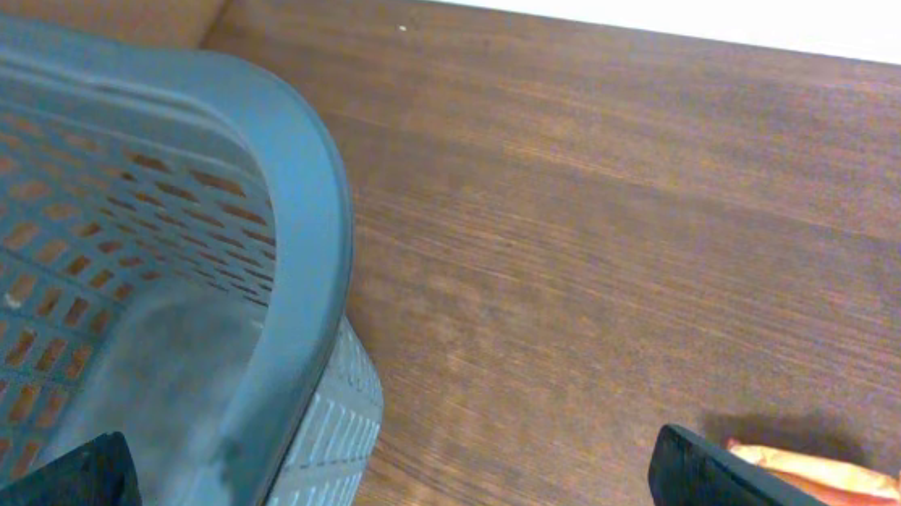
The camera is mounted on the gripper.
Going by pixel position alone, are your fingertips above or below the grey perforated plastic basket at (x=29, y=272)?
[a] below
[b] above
a
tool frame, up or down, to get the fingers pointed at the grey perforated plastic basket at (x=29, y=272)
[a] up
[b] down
b
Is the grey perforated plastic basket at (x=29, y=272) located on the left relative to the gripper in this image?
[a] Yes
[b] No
a
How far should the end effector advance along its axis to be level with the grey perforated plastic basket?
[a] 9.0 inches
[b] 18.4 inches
a
